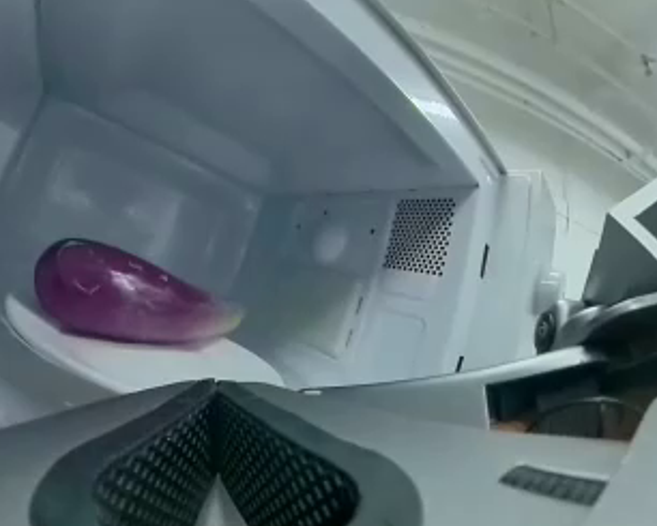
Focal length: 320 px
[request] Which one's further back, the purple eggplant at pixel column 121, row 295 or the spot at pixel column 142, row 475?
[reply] Measured from the camera, the farther of the purple eggplant at pixel column 121, row 295 and the spot at pixel column 142, row 475 is the purple eggplant at pixel column 121, row 295.
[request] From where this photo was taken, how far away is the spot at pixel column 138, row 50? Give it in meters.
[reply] The depth of the spot at pixel column 138, row 50 is 0.142 m.
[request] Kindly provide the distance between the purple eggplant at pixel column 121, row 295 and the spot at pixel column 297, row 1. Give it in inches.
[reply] A string stretched from the purple eggplant at pixel column 121, row 295 to the spot at pixel column 297, row 1 would measure 5.7 in.
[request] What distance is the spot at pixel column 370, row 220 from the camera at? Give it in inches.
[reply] Along the camera's viewing axis, the spot at pixel column 370, row 220 is 10.5 in out.
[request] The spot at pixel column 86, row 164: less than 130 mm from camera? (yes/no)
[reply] no
